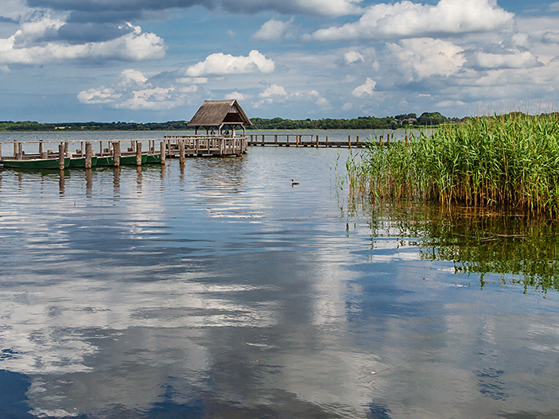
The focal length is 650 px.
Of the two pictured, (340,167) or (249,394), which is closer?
(249,394)

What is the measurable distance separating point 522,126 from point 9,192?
17424 millimetres

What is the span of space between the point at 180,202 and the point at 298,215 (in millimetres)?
4855

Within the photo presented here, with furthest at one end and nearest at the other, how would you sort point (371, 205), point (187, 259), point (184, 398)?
point (371, 205)
point (187, 259)
point (184, 398)

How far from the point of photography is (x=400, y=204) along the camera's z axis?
19634 mm

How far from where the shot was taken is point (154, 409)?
204 inches

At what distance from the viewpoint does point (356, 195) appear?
71.4 feet

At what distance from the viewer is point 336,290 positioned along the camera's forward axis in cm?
921

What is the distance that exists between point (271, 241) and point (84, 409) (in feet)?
27.3

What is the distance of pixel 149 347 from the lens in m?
6.61

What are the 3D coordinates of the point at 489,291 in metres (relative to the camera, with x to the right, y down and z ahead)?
(2.86, 1.11, 9.50)

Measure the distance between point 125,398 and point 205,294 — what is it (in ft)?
11.6

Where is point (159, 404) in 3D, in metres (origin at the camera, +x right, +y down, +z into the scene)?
(-0.98, 1.56, 5.30)

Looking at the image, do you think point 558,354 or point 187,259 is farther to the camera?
point 187,259

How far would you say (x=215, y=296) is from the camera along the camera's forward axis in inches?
345

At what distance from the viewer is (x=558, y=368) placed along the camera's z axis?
6.46 metres

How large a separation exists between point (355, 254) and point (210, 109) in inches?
1895

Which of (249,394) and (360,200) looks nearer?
(249,394)

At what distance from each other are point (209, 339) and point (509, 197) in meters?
13.3

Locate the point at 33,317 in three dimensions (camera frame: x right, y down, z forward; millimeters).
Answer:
(-2946, 1294, 7653)

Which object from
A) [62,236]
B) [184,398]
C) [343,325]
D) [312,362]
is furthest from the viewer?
[62,236]

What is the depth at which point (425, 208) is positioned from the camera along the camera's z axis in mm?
18691

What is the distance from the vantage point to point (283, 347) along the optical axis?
6.79m
